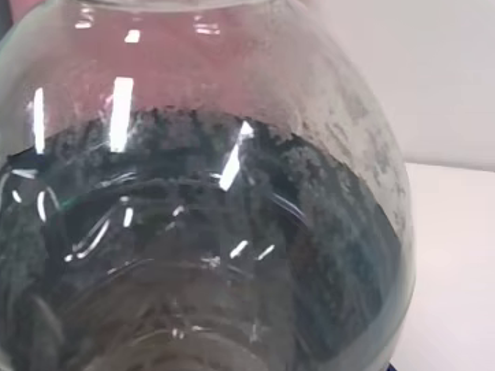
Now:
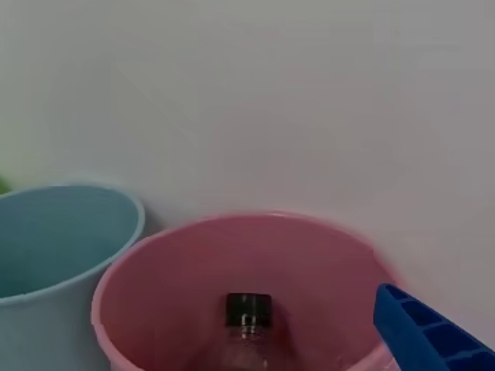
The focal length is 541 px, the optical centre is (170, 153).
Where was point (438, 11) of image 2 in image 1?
out of view
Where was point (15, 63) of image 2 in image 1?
out of view
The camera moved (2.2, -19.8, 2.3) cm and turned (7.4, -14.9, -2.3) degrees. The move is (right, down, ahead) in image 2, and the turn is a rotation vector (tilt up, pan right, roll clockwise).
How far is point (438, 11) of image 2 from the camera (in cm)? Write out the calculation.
Match in image 1: out of view, so can't triangulate
Depth ≈ 27.4 cm
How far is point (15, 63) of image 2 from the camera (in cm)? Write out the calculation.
Match in image 1: out of view, so can't triangulate
Depth ≈ 44.9 cm
